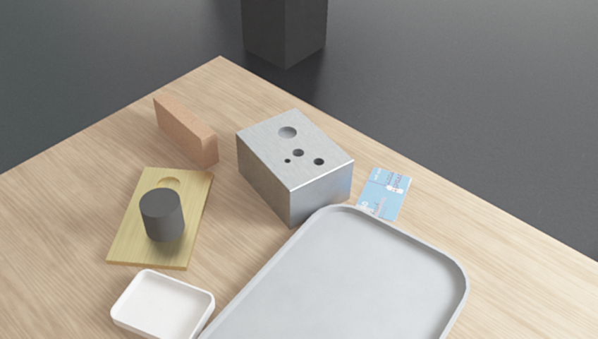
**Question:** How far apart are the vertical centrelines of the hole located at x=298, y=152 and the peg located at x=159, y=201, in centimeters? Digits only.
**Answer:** 18

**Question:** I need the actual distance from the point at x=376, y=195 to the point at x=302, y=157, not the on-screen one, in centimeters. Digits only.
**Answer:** 12

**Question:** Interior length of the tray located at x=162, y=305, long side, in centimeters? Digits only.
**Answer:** 9

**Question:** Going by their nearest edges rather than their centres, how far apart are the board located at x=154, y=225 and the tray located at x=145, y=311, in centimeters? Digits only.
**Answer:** 1

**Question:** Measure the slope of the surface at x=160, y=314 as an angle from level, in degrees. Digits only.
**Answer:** 0

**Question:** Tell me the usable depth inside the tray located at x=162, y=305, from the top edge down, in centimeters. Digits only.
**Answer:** 1

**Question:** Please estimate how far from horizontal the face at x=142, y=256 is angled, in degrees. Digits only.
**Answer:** 0

